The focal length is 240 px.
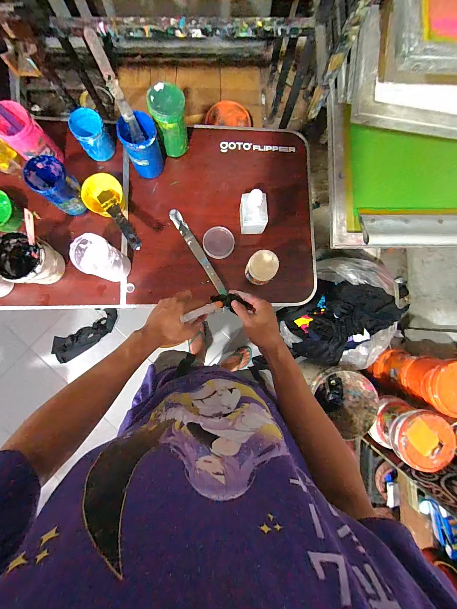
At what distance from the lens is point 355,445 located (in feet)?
4.364

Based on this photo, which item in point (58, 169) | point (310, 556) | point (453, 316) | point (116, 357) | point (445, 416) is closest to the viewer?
point (310, 556)

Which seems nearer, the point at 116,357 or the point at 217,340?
the point at 116,357

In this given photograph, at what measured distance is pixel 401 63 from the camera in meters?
0.430

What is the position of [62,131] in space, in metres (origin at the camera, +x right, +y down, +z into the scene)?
(-0.552, -0.576, 0.809)

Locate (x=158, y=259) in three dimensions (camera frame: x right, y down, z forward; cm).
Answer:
(-21.9, -14.0, 76.1)

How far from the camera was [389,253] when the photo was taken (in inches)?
59.00

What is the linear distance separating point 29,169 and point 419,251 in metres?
1.740

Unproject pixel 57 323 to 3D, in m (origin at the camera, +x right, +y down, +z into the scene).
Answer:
(-0.986, 0.109, 1.409)

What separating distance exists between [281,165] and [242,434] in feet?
2.727

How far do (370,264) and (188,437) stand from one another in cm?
124.5

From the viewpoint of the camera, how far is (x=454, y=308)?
3.991 feet

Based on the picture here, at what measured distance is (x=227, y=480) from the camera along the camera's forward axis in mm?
220

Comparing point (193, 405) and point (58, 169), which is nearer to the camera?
point (193, 405)

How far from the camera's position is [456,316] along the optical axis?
1.204m

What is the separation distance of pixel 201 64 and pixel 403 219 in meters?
1.309

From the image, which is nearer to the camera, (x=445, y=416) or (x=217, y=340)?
(x=445, y=416)

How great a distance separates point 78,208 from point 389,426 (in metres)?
1.398

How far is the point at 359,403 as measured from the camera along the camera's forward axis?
1.197m

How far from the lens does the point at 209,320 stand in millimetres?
1436

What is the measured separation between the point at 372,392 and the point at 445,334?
0.488m

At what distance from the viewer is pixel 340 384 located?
4.521ft

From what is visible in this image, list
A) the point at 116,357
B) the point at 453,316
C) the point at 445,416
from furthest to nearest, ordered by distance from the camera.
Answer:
the point at 453,316, the point at 445,416, the point at 116,357
